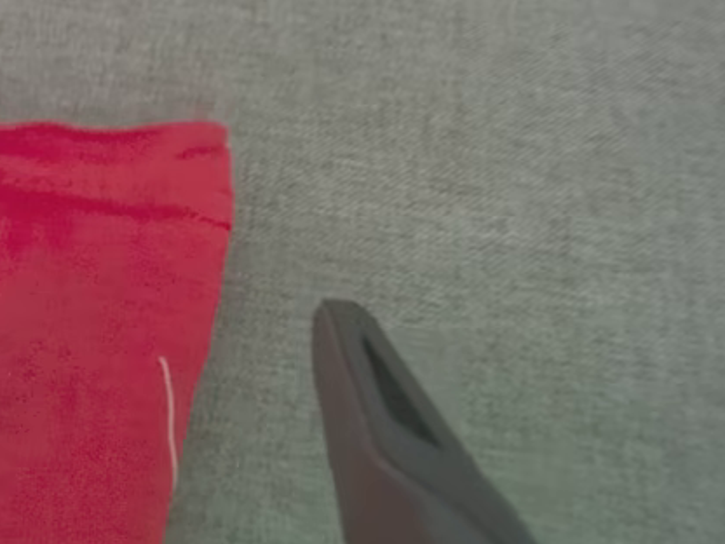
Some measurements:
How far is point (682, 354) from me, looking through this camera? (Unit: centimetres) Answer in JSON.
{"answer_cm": 18.7}
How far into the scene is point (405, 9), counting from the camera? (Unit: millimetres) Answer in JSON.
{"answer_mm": 199}
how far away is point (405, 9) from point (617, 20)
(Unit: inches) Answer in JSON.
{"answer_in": 1.8}
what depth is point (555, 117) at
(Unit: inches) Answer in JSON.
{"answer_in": 7.8}
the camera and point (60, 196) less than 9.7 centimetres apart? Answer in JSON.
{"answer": false}
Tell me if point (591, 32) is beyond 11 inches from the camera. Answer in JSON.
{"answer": false}
